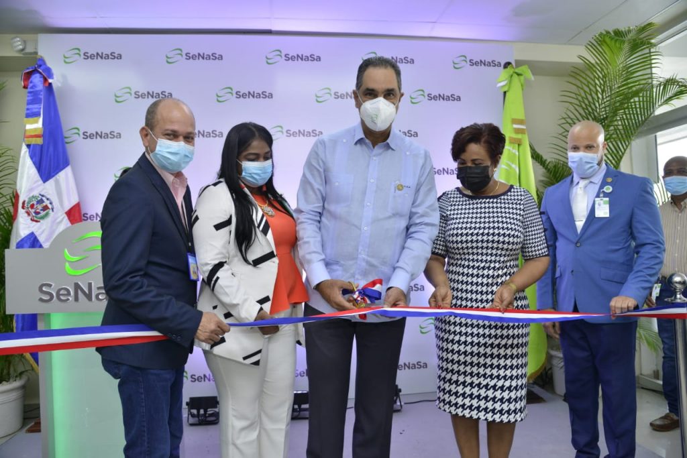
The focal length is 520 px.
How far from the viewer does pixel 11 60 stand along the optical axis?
465 centimetres

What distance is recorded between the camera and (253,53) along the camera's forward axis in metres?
4.61

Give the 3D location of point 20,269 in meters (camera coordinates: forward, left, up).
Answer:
(2.48, 1.53, -0.19)

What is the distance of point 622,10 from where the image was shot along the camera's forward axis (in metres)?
4.50

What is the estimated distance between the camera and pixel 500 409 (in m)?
2.24

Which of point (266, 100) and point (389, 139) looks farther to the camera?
point (266, 100)

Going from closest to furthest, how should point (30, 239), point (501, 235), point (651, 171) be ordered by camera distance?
point (501, 235) → point (30, 239) → point (651, 171)

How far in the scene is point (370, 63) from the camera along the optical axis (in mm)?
2051

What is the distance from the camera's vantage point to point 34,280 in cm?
250

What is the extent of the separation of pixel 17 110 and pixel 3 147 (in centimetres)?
37

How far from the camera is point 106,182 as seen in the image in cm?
445

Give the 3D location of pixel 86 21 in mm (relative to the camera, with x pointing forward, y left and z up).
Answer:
(4441, 2177, 1760)

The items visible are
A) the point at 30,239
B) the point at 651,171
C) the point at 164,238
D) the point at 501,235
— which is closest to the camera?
the point at 164,238

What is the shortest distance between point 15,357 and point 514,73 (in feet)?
16.3

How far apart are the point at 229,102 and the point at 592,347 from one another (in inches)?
135

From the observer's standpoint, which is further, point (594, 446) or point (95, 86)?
point (95, 86)

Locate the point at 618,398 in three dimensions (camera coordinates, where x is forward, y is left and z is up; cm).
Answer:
(256, -134, -83)

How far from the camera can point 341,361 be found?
1.98m

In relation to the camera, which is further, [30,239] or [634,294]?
[30,239]

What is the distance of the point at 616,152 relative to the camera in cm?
443

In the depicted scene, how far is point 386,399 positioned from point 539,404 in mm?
2912

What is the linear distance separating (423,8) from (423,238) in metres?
3.03

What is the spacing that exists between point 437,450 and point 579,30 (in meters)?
3.93
